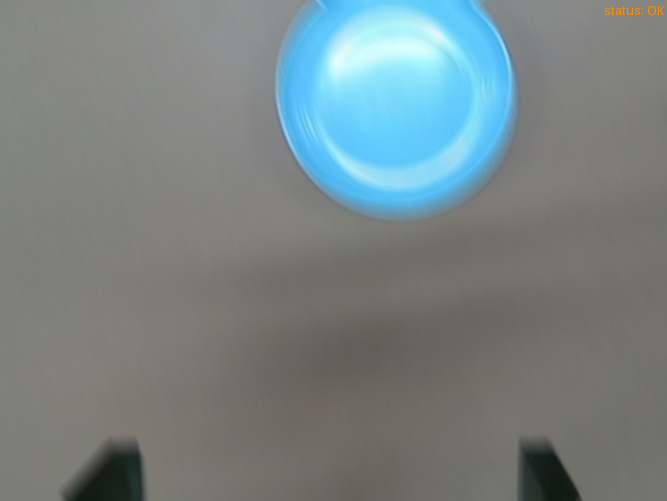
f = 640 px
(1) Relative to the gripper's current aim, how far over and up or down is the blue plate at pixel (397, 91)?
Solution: Shift 30 millimeters to the right and 137 millimeters up.
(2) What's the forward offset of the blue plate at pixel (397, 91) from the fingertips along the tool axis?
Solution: 401 millimeters forward.
